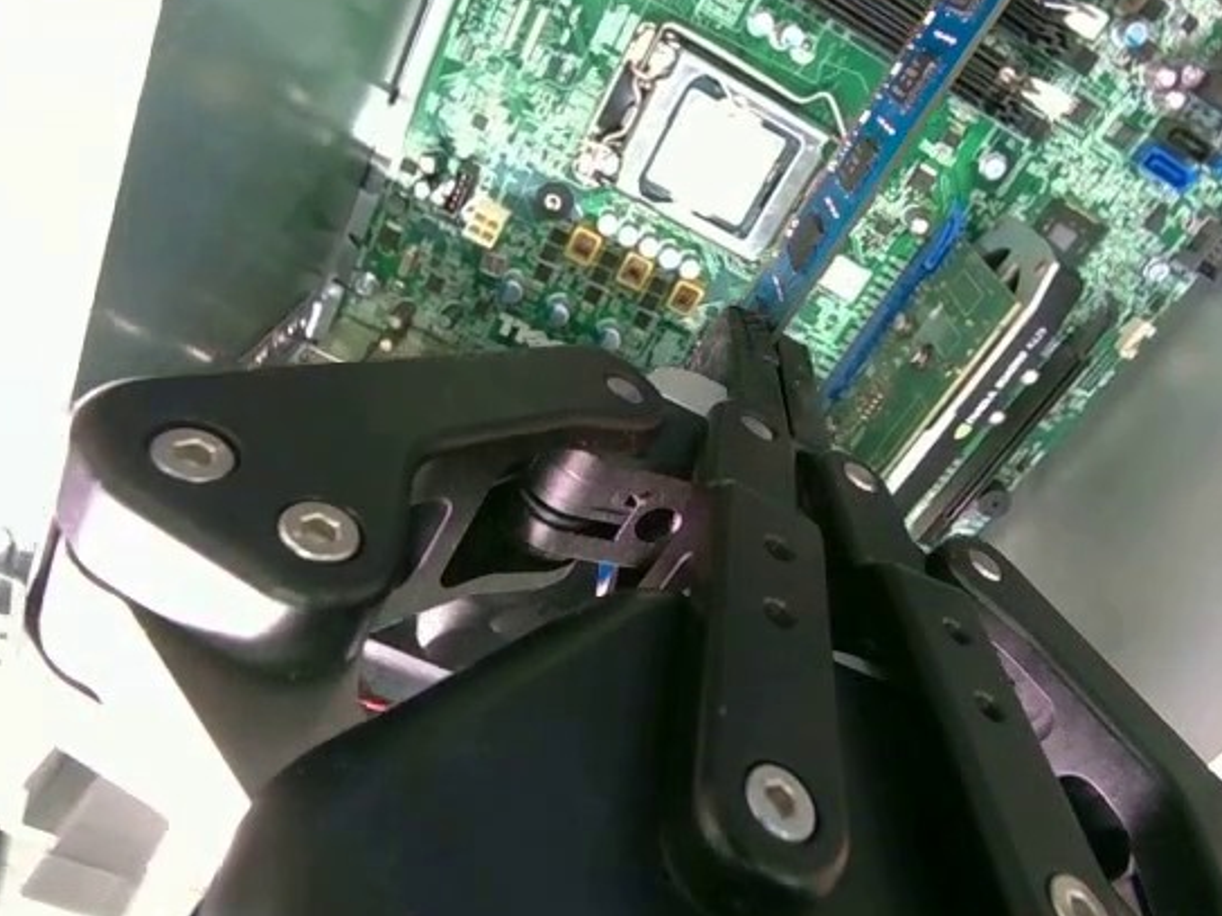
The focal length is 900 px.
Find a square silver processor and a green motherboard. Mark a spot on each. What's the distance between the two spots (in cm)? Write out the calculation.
Square silver processor: at (719, 154), depth ≈ 26.9 cm
Green motherboard: at (649, 75), depth ≈ 26.2 cm
Gap in the image plane ≈ 3.0 cm
Depth gap = 26.9 - 26.2 = 0.7 cm
Distance = √(gap in the image plane² + depth gap²) = √(3.0² + 0.7²) = 3.1 cm
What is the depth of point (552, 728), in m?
0.071
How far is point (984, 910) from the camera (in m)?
0.068
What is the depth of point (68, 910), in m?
0.257
